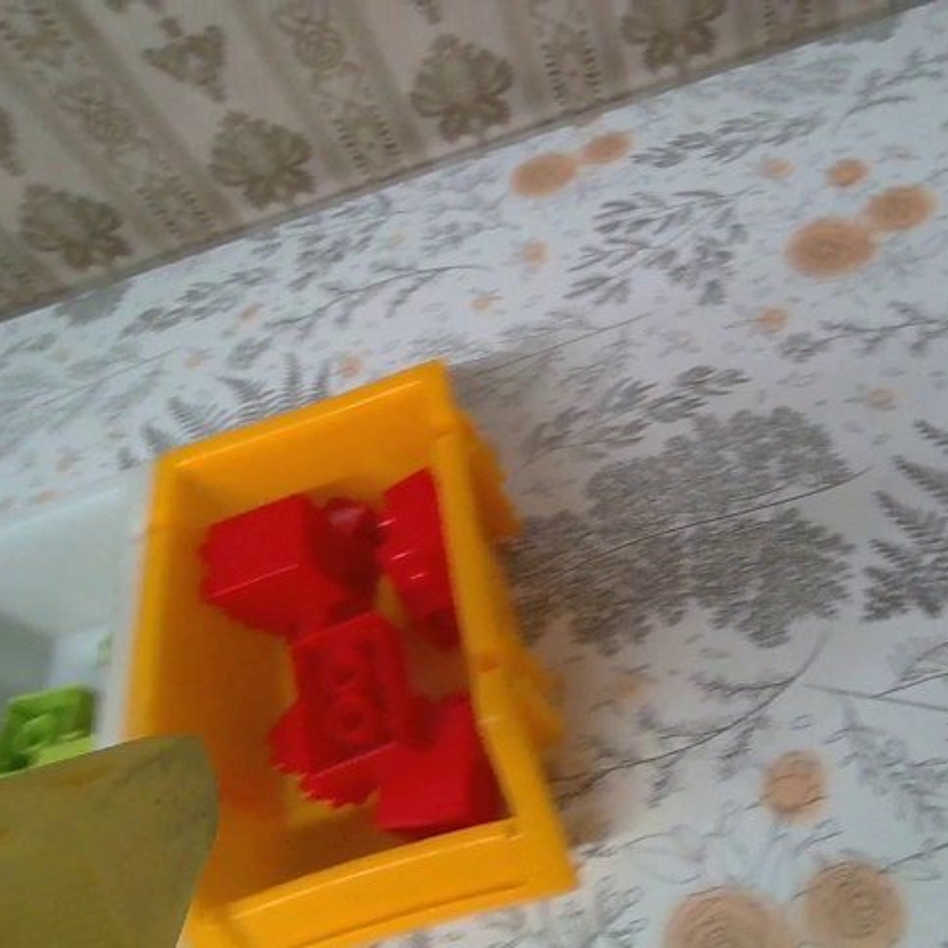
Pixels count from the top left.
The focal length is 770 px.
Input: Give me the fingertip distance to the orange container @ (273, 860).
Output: around 228 millimeters
